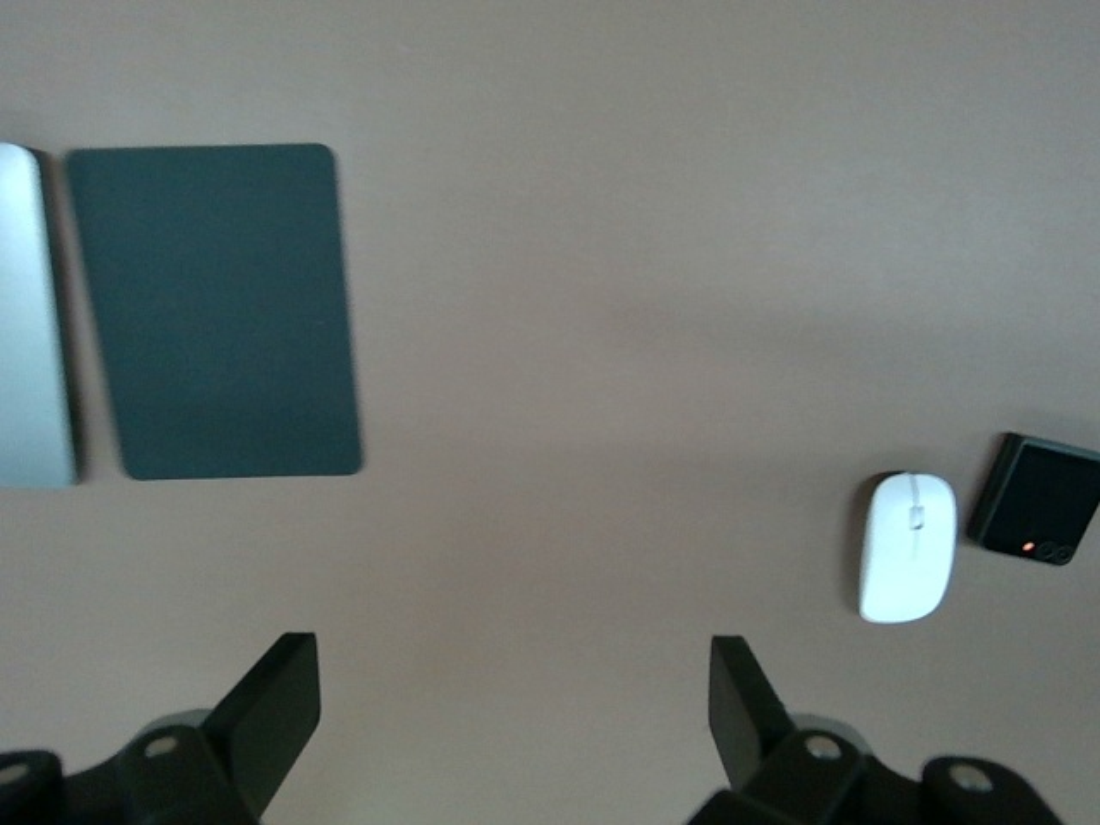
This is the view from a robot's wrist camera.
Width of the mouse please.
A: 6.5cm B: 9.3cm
A
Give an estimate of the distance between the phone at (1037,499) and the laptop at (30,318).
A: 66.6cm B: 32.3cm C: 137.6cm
A
